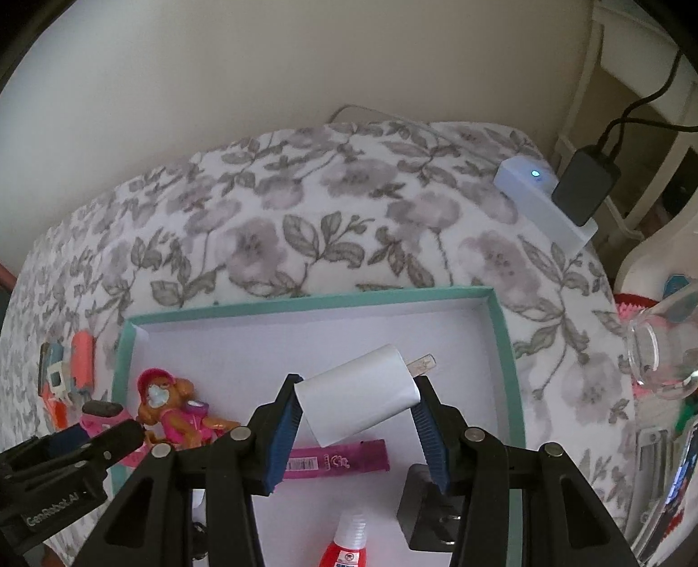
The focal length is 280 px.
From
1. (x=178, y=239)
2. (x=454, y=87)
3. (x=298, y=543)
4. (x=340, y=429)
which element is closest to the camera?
(x=340, y=429)

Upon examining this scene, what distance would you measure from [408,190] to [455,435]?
22.6cm

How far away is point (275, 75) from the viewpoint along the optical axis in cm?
29.1

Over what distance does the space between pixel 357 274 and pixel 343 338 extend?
52 mm

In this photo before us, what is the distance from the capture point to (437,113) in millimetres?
337

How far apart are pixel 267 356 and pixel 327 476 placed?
0.297ft

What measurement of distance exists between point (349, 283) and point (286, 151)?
0.20 m

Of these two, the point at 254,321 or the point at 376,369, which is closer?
the point at 376,369

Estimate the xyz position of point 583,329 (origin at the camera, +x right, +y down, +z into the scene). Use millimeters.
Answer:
(194, 33, 167)

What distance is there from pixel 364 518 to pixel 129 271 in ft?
1.08

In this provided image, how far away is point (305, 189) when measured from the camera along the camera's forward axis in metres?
0.26

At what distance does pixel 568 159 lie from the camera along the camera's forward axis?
30.5cm

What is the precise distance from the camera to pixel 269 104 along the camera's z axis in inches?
12.90

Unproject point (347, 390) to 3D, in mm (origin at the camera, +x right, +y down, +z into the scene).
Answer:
(-1, 36, 89)

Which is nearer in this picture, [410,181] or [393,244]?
[393,244]

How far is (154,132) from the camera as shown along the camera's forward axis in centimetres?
32.6

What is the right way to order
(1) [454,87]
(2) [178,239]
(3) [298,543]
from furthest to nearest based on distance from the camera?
(1) [454,87] → (2) [178,239] → (3) [298,543]

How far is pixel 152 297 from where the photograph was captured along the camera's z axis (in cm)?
22.4

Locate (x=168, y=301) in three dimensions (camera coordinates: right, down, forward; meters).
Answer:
(-0.168, 0.014, 0.218)

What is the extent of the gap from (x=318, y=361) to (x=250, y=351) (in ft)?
0.17

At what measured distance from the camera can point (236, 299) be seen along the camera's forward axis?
0.21 m

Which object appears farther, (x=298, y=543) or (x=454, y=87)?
(x=454, y=87)

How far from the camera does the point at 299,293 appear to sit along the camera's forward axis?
0.681 ft
